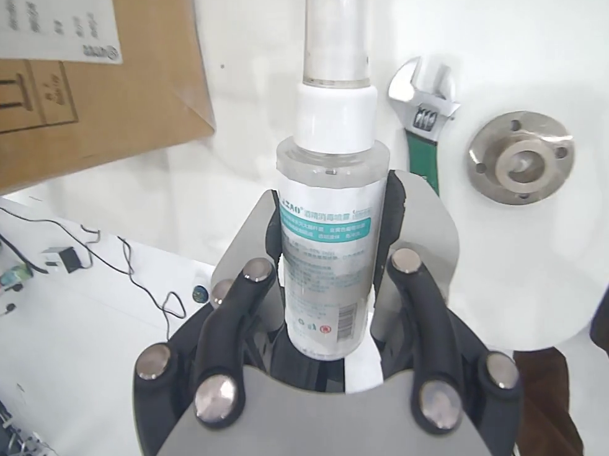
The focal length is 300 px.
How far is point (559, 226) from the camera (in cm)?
18.0
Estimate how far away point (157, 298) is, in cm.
142.1
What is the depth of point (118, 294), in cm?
150.5
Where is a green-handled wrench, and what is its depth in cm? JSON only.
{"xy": [424, 107], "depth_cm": 17.7}
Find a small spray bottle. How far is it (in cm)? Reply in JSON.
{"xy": [333, 166], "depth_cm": 9.2}
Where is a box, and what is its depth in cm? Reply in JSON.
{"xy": [77, 116], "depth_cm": 14.9}
